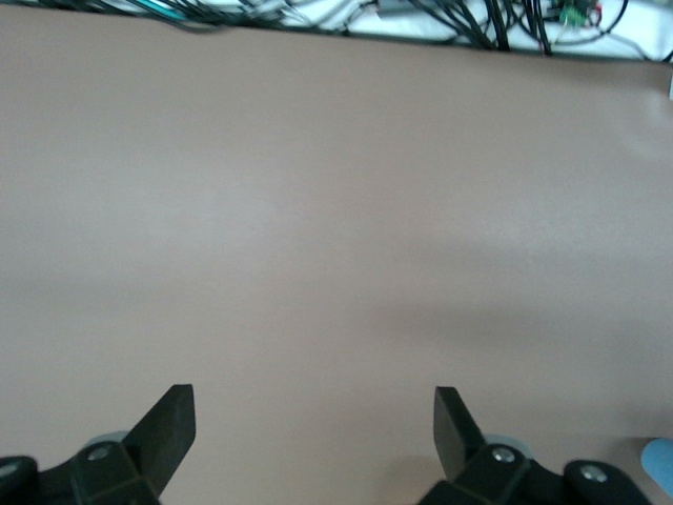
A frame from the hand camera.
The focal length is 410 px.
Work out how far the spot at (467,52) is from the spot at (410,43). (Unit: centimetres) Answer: 7.3 cm
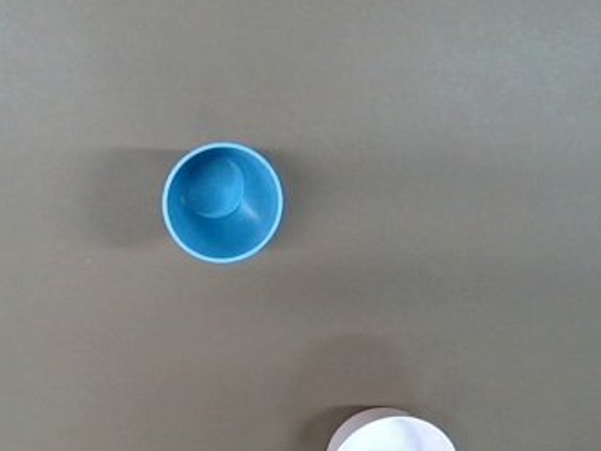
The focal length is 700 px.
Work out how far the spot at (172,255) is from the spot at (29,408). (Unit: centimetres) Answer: 18.4 cm
